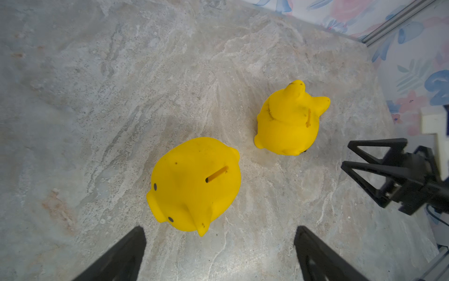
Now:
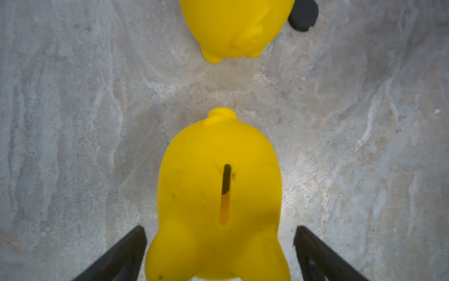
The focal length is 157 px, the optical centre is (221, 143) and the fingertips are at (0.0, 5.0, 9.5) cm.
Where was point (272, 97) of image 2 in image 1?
[281, 179]
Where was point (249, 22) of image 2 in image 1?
[297, 149]
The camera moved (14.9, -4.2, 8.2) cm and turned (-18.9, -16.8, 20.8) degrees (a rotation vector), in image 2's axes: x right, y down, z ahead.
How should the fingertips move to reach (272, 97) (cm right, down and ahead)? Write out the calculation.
Same point in image 1: (281, 179)
Lens distortion: small
With the camera's turn undone = (281, 179) rotated by (18.9, 16.8, -20.8) degrees = (343, 91)
Shift in x = 343 − 272 = 71 px
Pixels from centre = 343 − 221 = 122 px
Depth = (focal length × move right − pixels from centre × move ahead) / shift = (157 × 14.9 − 122 × 8.2) / 71 = (2339.3 − 1000.4) / 71 = 1338.9 / 71 = 18.9 cm
Right of the camera ≈ 6.1 cm
Down from the camera ≈ -5.1 cm
From the fingertips = (right, down, depth) − fingertips = (6.1, -5.1, 18.9) − (0.0, 5.0, 9.5) = (6.1, -10.1, 9.4) cm
Would the fingertips close on that exact spot? no
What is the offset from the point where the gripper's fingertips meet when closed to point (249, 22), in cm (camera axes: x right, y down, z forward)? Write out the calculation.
Same point in image 1: (297, 149)
Lens distortion: small
With the camera's turn undone = (297, 149) rotated by (18.9, 16.8, -20.8) degrees = (360, 44)
Shift in x = 360 − 249 = 111 px
Pixels from centre = 360 − 221 = 139 px
Depth = (focal length × move right − pixels from centre × move ahead) / shift = (157 × 14.9 − 139 × 8.2) / 111 = (2339.3 − 1139.8) / 111 = 1199.5 / 111 = 10.8 cm
Right of the camera ≈ 2.0 cm
Down from the camera ≈ -7.8 cm
From the fingertips = (right, down, depth) − fingertips = (2.0, -7.8, 10.8) − (0.0, 5.0, 9.5) = (2.0, -12.8, 1.3) cm
Would the fingertips close on that exact spot? no
